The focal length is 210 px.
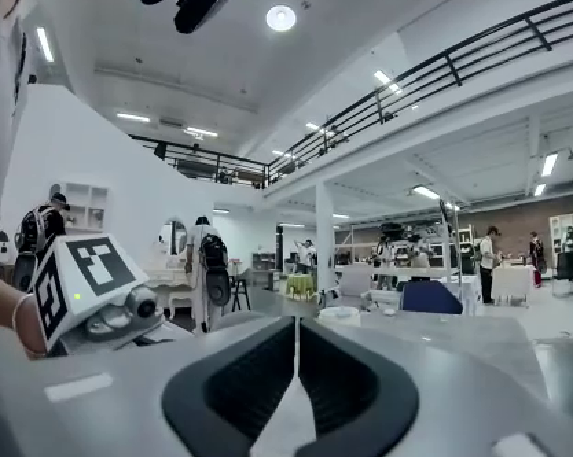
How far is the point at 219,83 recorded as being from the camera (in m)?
4.152

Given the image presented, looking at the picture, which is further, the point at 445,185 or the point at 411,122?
the point at 445,185

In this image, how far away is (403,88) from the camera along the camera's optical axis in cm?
239.1

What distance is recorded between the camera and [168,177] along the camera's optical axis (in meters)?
3.302

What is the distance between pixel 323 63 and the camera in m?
3.500

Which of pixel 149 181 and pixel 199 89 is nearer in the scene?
pixel 149 181

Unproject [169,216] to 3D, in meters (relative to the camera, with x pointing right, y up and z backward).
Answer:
(-1.947, 0.192, -3.232)

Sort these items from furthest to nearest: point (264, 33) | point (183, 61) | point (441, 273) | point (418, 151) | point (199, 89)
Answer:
point (199, 89) > point (183, 61) > point (264, 33) > point (418, 151) > point (441, 273)

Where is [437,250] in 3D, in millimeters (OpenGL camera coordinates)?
(1832, -287, -2173)

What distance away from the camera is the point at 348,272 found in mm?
2674

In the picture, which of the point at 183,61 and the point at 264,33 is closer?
the point at 264,33

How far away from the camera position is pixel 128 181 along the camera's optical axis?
2808mm

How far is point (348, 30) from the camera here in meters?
2.746

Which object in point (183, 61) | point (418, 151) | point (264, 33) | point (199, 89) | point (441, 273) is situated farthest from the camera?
point (199, 89)

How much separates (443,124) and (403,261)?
181.4 cm

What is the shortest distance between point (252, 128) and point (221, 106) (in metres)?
1.118

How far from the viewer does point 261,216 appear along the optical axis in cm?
612.3

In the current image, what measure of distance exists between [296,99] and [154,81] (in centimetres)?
349.5

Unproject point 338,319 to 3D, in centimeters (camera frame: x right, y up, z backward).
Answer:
(10.1, -17.9, -38.4)

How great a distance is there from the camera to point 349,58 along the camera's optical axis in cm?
320.7

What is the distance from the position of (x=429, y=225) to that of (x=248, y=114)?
505.8cm

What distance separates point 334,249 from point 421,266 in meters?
1.487

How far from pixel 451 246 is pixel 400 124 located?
1.703 meters
